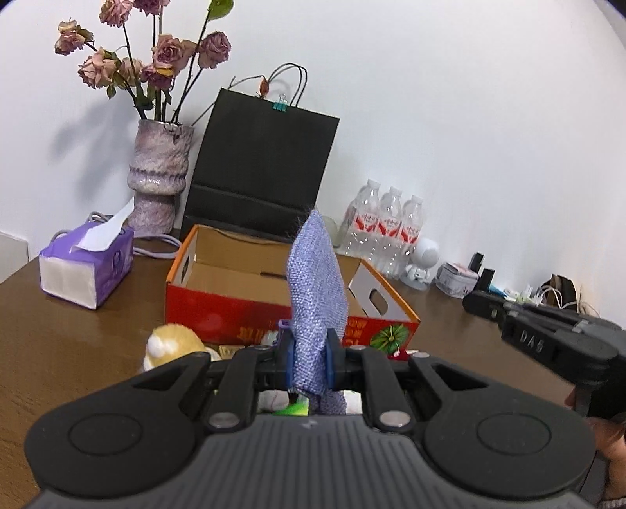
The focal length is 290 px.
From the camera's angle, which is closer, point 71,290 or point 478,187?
point 71,290

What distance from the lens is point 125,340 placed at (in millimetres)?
271

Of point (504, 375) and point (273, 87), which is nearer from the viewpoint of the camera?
point (504, 375)

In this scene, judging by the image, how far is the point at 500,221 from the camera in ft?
2.589

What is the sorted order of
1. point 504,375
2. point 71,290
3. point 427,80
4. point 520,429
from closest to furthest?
point 520,429
point 71,290
point 504,375
point 427,80

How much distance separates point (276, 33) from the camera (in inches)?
20.38

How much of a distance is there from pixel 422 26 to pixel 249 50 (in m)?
0.457

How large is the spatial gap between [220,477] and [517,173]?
1026 mm

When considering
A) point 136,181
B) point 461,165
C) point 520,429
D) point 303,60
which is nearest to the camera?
point 520,429

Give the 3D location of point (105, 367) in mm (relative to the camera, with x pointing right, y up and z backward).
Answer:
(-207, -105, -227)

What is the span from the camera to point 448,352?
1.512 ft

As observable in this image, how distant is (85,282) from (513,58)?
117.8cm

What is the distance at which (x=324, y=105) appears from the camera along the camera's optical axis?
0.605m

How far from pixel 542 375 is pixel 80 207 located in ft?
3.911

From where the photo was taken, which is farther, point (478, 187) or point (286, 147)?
point (478, 187)

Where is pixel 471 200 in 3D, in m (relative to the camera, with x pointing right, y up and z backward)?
(0.470, 0.183, -0.748)

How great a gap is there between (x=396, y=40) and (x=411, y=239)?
0.520 m

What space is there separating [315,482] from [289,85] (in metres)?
0.696

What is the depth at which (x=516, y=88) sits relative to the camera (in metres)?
0.624

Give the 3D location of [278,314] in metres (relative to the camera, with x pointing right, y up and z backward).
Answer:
(-0.035, -0.056, -0.319)

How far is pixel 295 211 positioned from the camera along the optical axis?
0.574 m

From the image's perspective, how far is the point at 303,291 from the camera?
0.131m

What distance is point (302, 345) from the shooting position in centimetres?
12.4
